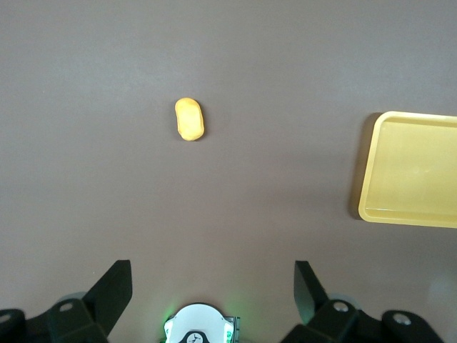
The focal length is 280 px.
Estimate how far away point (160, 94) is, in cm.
63.0
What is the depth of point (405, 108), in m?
0.629
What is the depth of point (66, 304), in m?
0.105
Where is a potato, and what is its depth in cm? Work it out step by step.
Position in the image: (189, 118)
Edges: (186, 97), (192, 141)
Apparent size = sqrt((192 - 186)**2 + (141 - 97)**2) = 44 px
Real size ~ 9.5 cm
Distance from the camera = focal length * real size / apparent size = 280 * 9.5 / 44 = 60.5 cm
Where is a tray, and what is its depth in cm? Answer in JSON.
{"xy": [414, 168], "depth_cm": 66.1}
